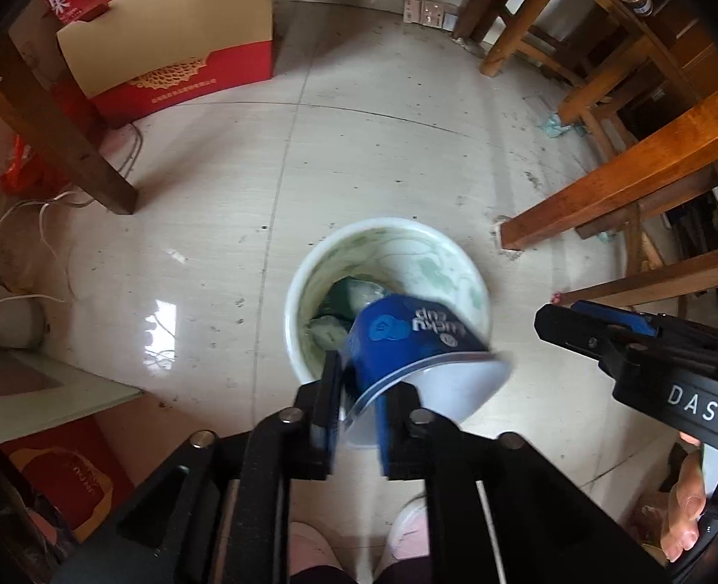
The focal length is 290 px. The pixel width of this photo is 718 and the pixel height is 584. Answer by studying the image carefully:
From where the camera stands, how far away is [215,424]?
34.6 centimetres

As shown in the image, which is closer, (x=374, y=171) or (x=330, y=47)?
(x=374, y=171)

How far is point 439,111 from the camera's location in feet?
1.629

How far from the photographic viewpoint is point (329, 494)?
0.355 m

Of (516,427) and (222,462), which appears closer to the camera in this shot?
(222,462)

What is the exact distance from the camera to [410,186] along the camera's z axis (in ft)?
1.486

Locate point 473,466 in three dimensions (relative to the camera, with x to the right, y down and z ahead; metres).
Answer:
(0.030, 0.046, 0.062)

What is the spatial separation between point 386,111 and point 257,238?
33.7cm

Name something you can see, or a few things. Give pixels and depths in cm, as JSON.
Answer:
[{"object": "blue paper cup", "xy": [408, 342], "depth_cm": 9.3}, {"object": "tiled floor", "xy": [384, 137], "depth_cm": 46.1}]

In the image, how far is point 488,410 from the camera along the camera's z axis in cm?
41.9

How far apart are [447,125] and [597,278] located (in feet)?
1.598

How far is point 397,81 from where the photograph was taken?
49.3 centimetres

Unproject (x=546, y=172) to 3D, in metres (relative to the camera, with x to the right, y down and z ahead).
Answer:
(0.432, -0.272, 0.530)

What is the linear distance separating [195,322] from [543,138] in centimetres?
83.8

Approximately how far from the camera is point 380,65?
1.625 feet

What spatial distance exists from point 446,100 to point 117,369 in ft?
2.607

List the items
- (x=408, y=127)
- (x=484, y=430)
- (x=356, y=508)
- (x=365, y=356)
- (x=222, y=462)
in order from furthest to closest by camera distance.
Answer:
(x=408, y=127), (x=484, y=430), (x=356, y=508), (x=365, y=356), (x=222, y=462)

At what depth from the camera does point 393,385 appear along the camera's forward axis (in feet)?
0.285
